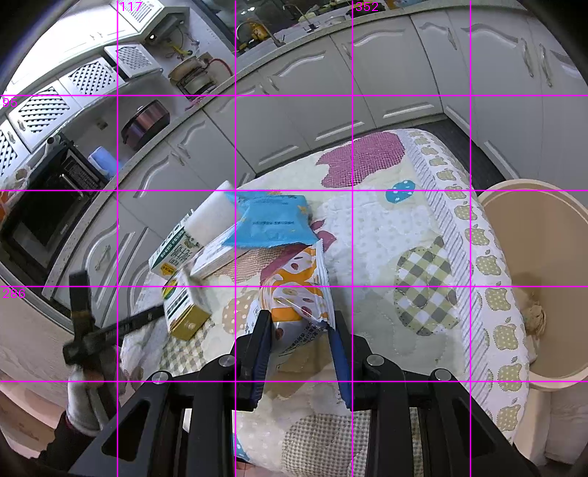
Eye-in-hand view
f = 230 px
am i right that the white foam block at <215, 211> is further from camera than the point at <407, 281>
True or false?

True.

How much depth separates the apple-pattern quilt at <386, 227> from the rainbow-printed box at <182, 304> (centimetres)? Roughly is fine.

5 cm.

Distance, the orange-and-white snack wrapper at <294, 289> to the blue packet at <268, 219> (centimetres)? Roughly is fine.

10 cm.

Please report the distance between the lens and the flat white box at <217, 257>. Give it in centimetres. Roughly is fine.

26 cm.

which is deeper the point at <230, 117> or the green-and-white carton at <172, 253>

The point at <230, 117>.

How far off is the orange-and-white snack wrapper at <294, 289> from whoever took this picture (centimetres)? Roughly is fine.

13 cm.

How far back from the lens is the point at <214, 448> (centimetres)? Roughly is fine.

4 cm.

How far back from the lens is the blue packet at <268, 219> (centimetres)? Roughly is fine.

21 cm.

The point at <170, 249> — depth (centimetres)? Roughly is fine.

32 cm.

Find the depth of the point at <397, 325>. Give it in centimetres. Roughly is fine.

14 cm.

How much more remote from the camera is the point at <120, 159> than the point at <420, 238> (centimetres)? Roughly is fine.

84 cm.

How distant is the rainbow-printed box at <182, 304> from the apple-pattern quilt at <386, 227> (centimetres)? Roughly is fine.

23 cm.

